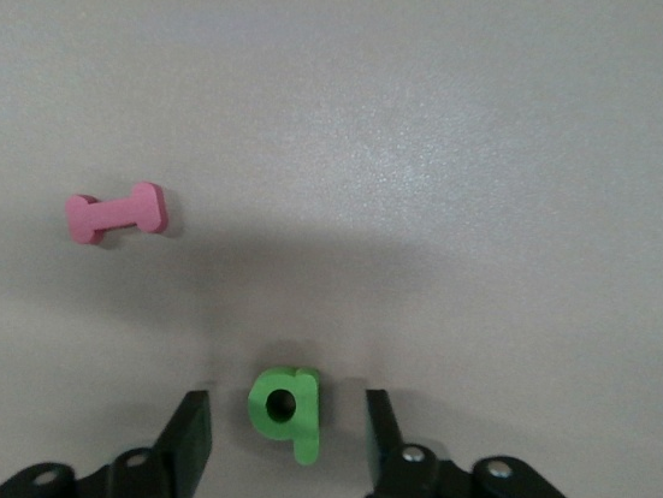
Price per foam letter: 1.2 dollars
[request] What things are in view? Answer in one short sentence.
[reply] There is a pink bone-shaped piece, a green letter-shaped piece and two black gripper fingers on a grey surface.
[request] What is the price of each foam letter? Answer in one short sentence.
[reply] Each foam letter costs 1.2 dollars.
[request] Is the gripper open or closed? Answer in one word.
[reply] Open
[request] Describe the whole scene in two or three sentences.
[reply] A green letter-shaped piece, which looks like a q, lies on a plain grey surface between two black gripper fingers. A pink bone-shaped piece lies further away on the left. Soft shadows fall across the surface, and there is a shiny patch of light toward the upper right.
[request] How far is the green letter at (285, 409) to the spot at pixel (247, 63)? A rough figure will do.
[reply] 121 mm
